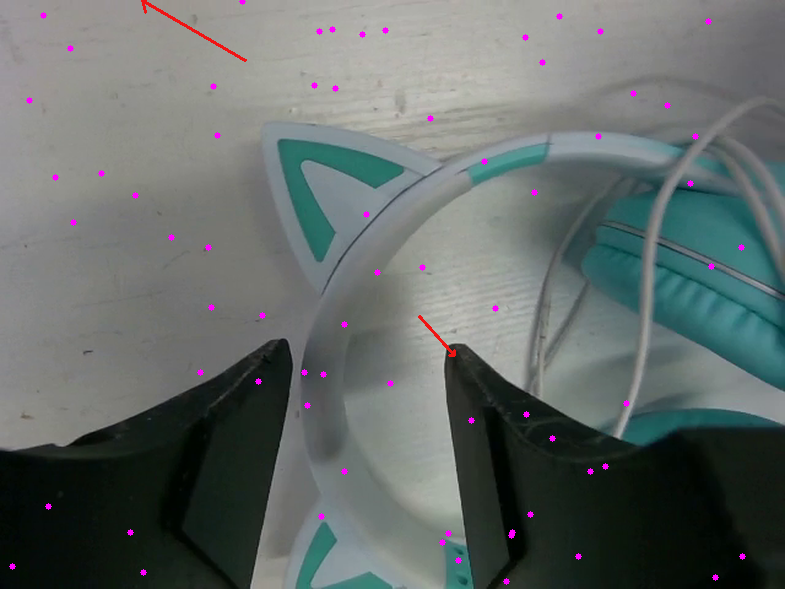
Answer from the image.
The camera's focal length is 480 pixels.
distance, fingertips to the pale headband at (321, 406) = 4 cm.
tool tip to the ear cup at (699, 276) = 10 cm.
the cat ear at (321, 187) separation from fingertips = 5 cm.
